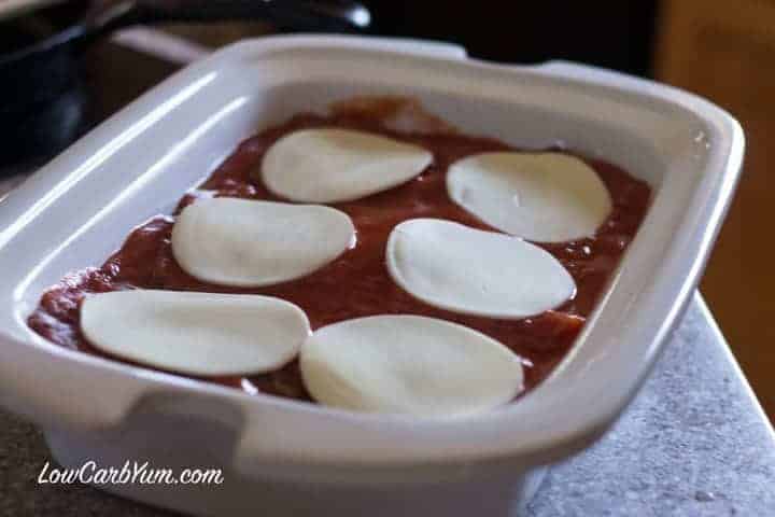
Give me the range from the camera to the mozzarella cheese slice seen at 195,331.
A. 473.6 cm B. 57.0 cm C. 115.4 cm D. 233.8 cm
B
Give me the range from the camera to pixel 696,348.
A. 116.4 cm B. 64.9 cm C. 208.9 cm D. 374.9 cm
B
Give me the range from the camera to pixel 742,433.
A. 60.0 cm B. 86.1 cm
A
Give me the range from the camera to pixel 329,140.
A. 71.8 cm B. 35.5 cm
A
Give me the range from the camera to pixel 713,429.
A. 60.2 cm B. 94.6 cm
A
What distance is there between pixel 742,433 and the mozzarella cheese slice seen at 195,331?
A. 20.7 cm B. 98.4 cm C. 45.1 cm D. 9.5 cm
A
